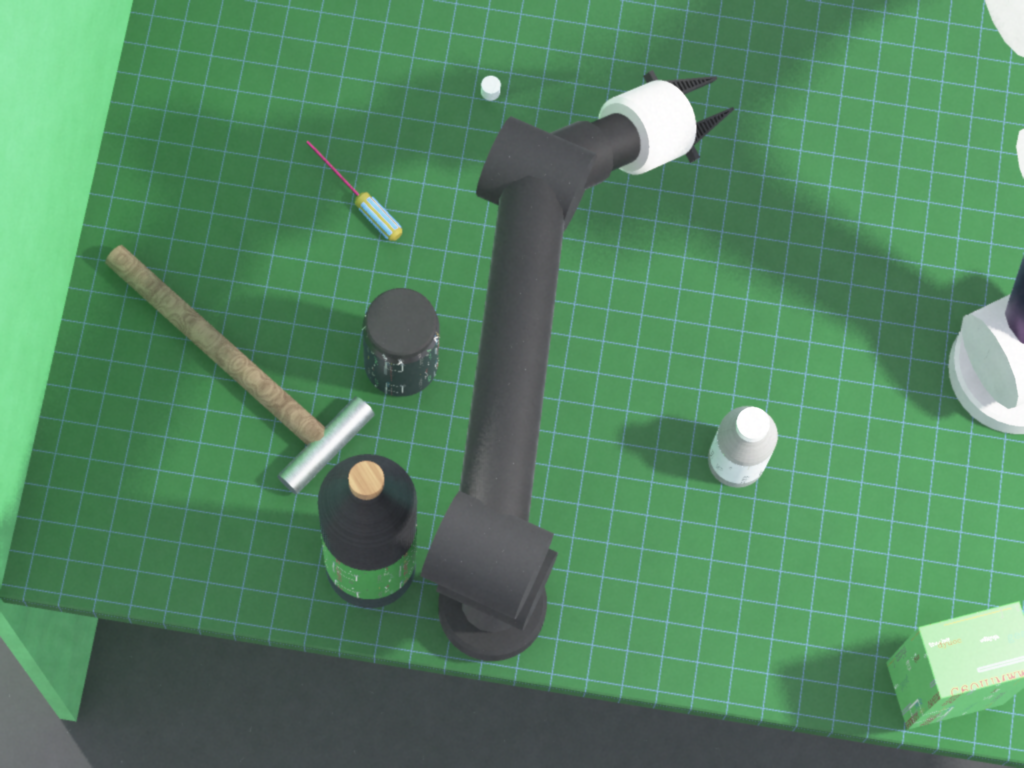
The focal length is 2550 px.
Query: Find the depth of the box near [960, 665]. (in m)
Result: 2.30 m
Query: Camera distance of the jar near [401, 342] in m?
Result: 2.41 m
Query: Estimate the camera's range to the bottle near [742, 446]. (in m)
Result: 2.41 m
Query: Please compute the straight-line distance between the box near [960, 665] and the hammer near [249, 376]. (in m)
Result: 0.74 m
Query: what depth is the hammer near [249, 376] at
(in m)
Result: 2.50 m
Query: i need the depth for the surface at [327, 25]
(in m)
Result: 2.64 m
